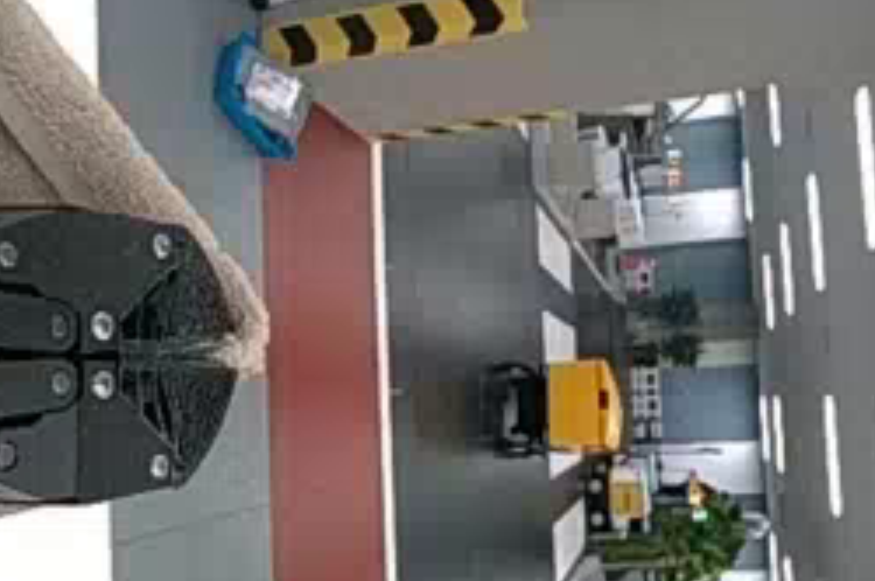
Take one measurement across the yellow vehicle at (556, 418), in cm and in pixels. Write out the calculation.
Actual size: about 51.2 cm
Endpoints: (556, 365), (556, 449)
Apparent size = 449 - 365 = 84 px
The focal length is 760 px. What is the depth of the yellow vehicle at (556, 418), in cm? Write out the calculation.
Depth = focal length * actual size / apparent size = 760 * 51.2 / 84 = 463.2 cm
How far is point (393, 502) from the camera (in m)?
3.101
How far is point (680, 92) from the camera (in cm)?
262.1
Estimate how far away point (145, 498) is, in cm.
166.5
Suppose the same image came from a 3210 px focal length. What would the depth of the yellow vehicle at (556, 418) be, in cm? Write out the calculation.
Depth = focal length * actual size / apparent size = 3210 * 51.2 / 84 = 1956.6 cm
